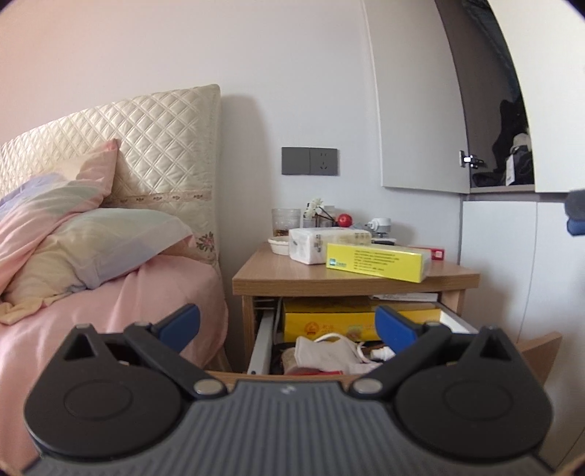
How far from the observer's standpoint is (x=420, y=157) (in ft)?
2.567

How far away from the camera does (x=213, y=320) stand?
525 millimetres

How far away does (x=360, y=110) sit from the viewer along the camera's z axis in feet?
2.560

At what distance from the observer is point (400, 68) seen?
0.736 m

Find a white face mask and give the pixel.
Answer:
(325, 357)

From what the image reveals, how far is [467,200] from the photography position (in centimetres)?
80.4

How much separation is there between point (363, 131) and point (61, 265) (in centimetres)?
85.1

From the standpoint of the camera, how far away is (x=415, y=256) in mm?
337

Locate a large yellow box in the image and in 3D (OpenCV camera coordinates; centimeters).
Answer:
[329, 322], at (5.8, 11.9, 39.3)

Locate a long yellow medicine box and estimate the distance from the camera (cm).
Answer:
(376, 262), 38.0 cm

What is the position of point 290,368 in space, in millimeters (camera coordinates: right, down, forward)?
(0, 155, 313)

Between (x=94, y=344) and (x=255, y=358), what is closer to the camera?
(x=94, y=344)

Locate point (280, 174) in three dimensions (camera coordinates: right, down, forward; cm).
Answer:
(-3.0, -20.9, 79.9)

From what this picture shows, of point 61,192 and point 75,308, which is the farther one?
point 61,192

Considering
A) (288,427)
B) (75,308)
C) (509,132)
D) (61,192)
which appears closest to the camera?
(288,427)

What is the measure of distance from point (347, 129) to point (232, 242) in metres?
0.504

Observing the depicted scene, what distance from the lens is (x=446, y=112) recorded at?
0.758 m

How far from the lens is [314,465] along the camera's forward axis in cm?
3.6

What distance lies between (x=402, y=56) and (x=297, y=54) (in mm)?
370

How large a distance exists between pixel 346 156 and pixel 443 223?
41.5 centimetres

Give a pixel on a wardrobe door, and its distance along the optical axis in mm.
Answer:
(413, 109), 759 mm
